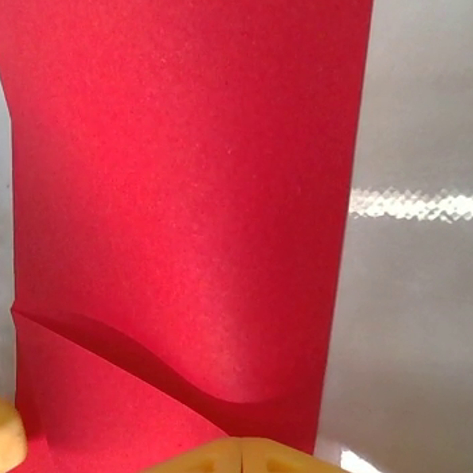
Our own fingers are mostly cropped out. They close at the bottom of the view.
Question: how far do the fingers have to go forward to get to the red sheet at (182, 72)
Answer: The red sheet lies ahead of the gripper tips, along the gripper axis, by 43 mm.

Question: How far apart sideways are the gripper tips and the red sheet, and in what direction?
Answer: The sideways correction needed to align the end effector with the red sheet is 12 mm to the left.

